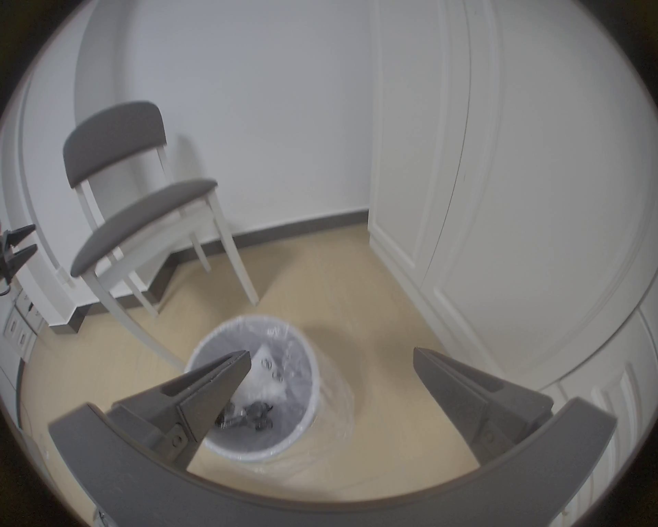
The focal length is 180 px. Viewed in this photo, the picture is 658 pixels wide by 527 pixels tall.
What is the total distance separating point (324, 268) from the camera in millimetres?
762

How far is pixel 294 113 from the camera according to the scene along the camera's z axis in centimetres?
59.6

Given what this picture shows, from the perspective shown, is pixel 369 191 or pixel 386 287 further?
pixel 369 191

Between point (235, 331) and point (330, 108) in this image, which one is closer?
point (235, 331)

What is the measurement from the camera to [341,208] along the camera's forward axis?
934 mm

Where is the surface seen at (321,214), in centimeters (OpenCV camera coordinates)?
(-3.8, -26.8, 92.4)

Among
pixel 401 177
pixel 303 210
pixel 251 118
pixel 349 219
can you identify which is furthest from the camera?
pixel 349 219

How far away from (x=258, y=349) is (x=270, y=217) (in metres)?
0.70

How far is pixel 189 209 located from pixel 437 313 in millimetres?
716

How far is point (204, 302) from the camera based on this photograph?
0.64m

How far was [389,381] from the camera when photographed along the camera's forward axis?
16.06 inches

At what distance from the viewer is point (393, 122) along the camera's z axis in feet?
1.41

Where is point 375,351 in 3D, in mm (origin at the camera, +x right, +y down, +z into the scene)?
(134, 252, 476)

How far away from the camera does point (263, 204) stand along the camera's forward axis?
2.646ft

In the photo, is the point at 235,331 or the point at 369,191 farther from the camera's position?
the point at 369,191

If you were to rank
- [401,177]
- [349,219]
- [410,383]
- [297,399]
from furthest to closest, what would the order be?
[349,219], [401,177], [410,383], [297,399]

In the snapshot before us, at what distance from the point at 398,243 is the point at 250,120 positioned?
0.77m

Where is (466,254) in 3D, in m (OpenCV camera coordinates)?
(0.301, -0.023, 0.330)

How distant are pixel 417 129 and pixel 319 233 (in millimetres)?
711

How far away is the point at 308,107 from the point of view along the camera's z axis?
1.941 ft

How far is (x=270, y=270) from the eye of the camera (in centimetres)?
77.2

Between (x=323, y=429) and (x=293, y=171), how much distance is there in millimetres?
878

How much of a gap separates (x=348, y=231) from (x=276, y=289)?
0.52 m
